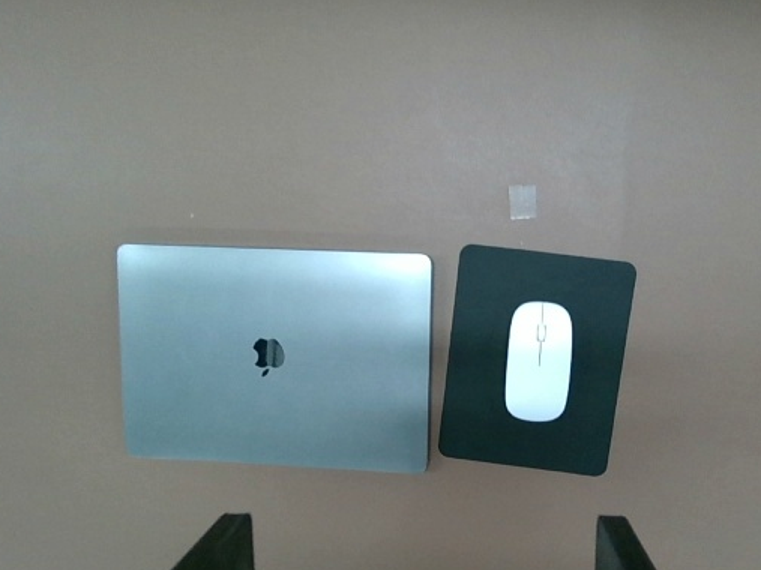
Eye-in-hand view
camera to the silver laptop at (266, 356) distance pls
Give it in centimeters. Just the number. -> 55.2
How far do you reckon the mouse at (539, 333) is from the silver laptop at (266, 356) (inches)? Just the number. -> 10.2
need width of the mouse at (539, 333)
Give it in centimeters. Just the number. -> 5.8
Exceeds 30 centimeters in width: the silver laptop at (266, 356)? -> No.
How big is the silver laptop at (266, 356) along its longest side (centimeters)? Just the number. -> 30.0
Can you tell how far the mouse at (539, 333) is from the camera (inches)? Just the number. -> 21.4
